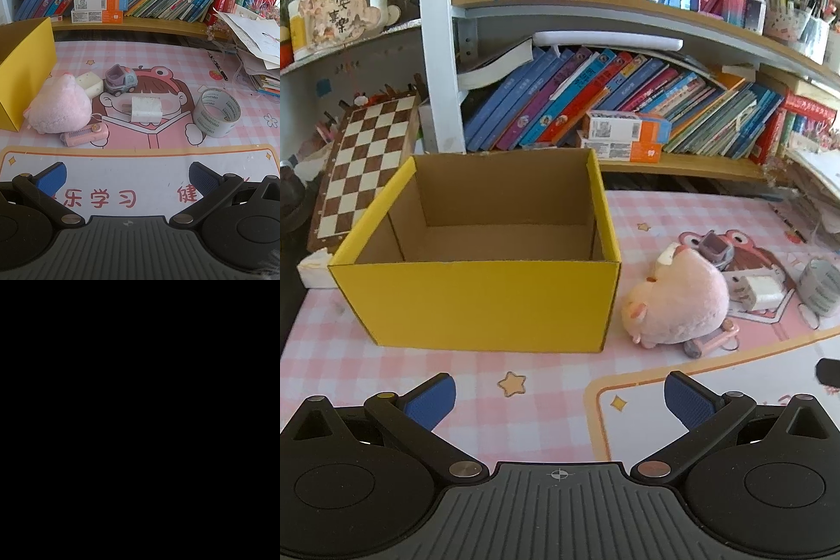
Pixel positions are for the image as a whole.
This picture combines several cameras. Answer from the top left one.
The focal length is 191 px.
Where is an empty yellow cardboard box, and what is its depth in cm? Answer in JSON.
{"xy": [5, 91], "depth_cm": 24.4}
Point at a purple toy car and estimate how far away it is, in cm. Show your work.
Location: (122, 80)
Opposite edges: (105, 76), (136, 86)
Span in pixels = sqrt((136 - 105)^2 + (86 - 76)^2) = 33 px
Actual span: about 6.2 cm
Depth = focal length * actual span / span in pixels = 191 * 6.2 / 33 = 35.9 cm
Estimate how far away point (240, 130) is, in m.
0.324
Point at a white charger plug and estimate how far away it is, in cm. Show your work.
Location: (146, 109)
Opposite edges: (131, 109), (162, 110)
Span in pixels = sqrt((162 - 131)^2 + (110 - 109)^2) = 31 px
Actual span: about 5.0 cm
Depth = focal length * actual span / span in pixels = 191 * 5.0 / 31 = 30.8 cm
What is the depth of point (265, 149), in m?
0.299
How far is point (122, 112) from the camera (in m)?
0.335
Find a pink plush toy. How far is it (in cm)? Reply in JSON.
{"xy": [62, 109], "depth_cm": 24.7}
